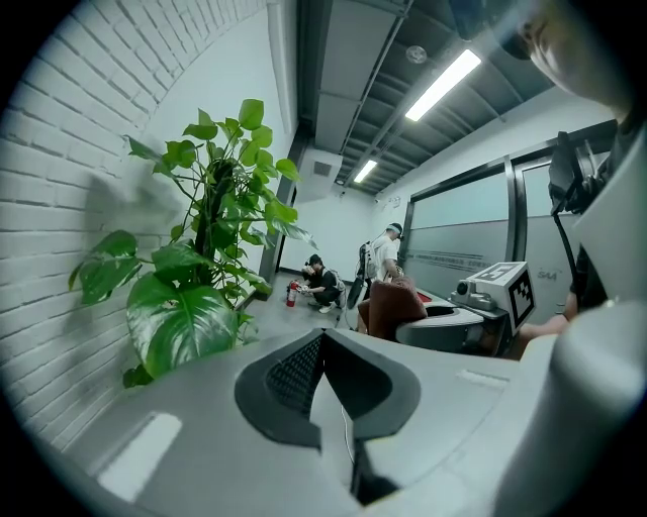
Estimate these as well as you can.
What's the camera's distance to the spot at [376, 143] (feet)?
7.9ft.
I'd like the distance from the camera to the spot at [451, 177]. I need it in feet.
6.1ft.
Estimate depth: the spot at [346, 237]. I need it in feet.
14.2ft.
